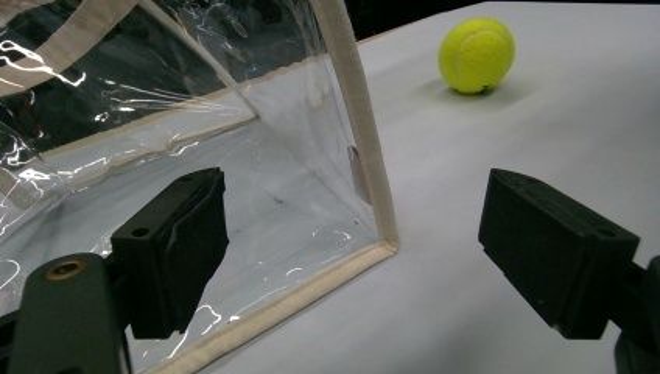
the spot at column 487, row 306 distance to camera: 15.5 cm.
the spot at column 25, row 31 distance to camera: 29.2 cm.
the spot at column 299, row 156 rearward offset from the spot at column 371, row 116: 14.2 cm.
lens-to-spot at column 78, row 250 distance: 23.9 cm.
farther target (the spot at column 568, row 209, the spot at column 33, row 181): The spot at column 33, row 181.
